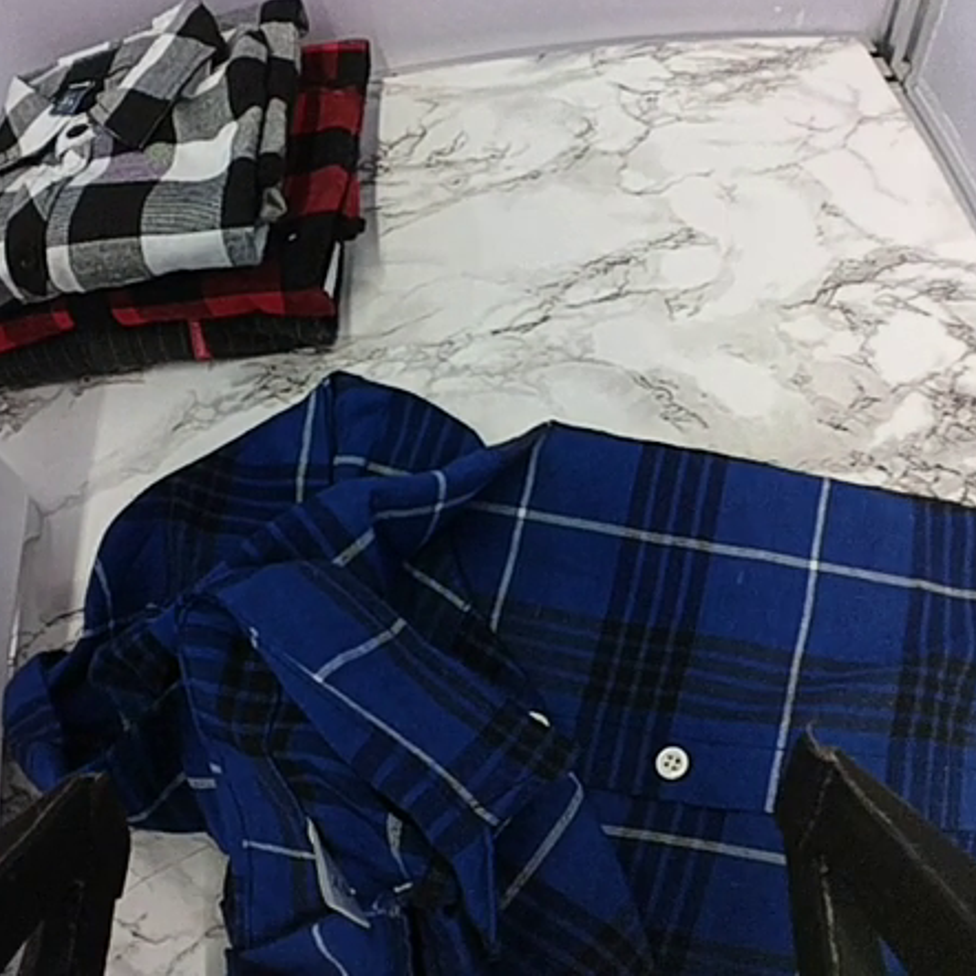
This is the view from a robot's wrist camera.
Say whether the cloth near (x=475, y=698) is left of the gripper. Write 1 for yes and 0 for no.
0

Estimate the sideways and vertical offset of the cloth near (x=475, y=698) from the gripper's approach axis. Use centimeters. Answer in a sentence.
You'd move 1.3 centimeters to the right and 8.1 centimeters down.

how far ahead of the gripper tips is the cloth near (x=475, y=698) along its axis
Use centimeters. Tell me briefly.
10.4 centimeters more.

